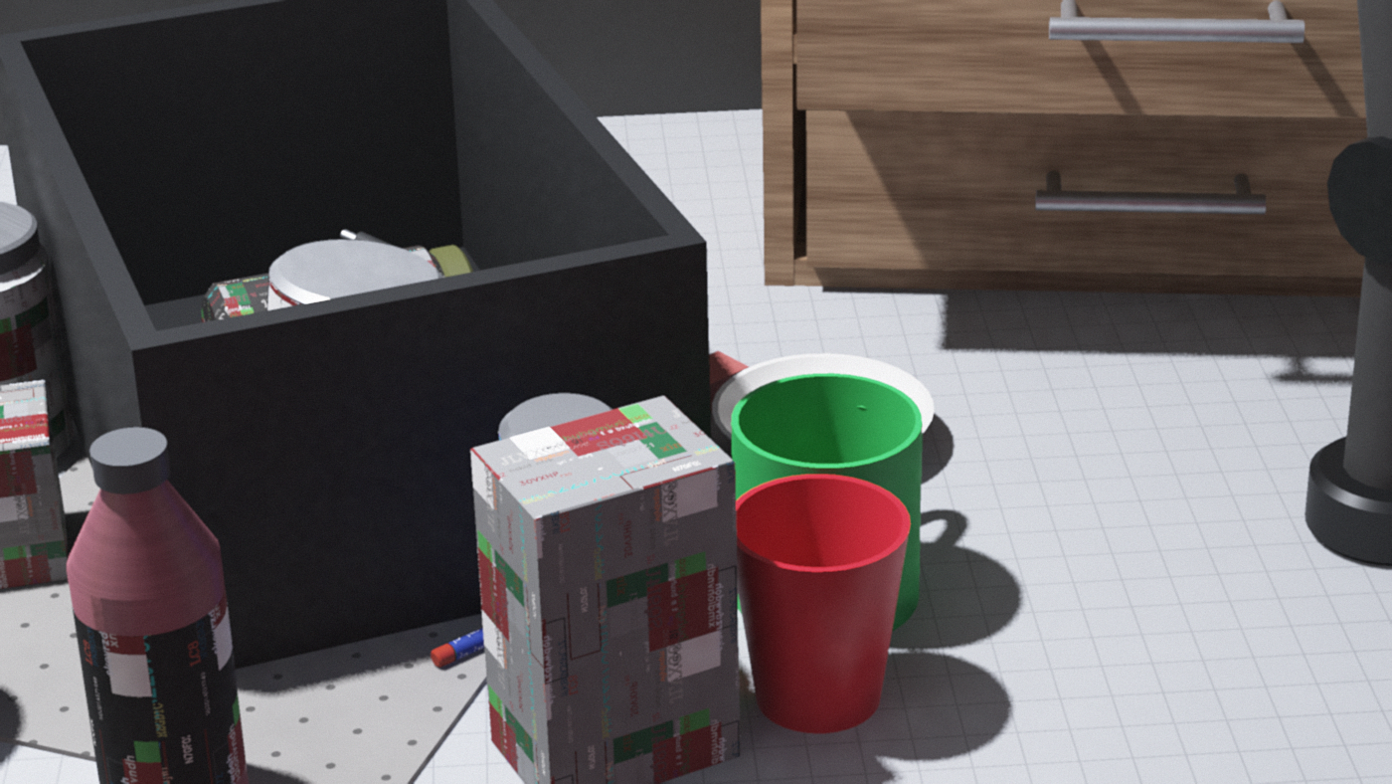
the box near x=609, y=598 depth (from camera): 1.2 m
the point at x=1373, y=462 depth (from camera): 1.3 m
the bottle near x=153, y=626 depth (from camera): 1.1 m
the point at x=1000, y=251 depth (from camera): 1.6 m
